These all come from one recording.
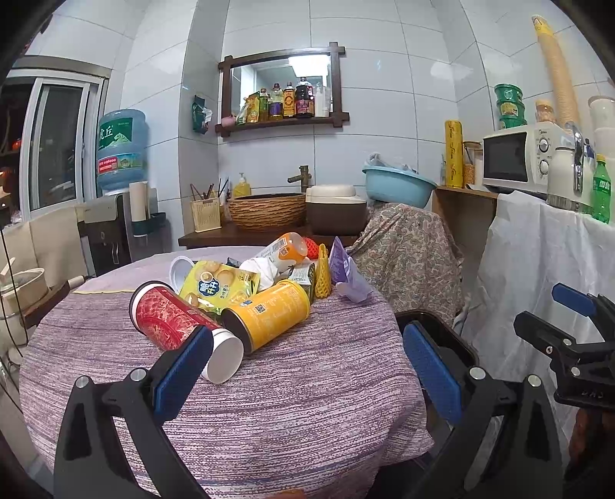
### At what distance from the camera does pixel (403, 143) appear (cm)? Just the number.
114.9

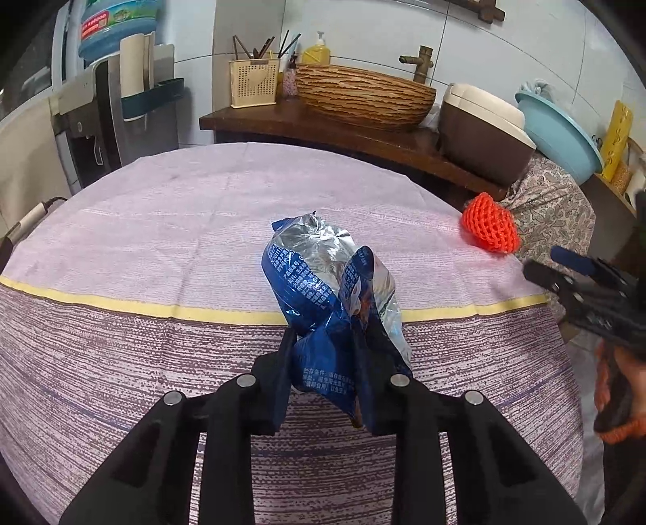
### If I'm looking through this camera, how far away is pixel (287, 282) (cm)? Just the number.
10.8

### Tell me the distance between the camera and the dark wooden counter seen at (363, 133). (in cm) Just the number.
47.4

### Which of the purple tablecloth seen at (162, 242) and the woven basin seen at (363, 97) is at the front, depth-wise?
purple tablecloth

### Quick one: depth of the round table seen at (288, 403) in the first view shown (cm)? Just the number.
21.2

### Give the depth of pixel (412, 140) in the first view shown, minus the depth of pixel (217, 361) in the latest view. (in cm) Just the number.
99.7

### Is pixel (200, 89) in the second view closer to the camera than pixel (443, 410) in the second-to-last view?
no

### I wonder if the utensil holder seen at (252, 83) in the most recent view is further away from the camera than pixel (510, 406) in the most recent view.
yes

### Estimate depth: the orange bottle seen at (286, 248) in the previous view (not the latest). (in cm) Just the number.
42.2

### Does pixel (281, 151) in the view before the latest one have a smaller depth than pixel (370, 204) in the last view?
no

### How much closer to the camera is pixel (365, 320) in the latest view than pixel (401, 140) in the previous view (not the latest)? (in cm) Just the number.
103.9

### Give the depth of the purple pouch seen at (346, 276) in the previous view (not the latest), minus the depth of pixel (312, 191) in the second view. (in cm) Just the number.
10.8

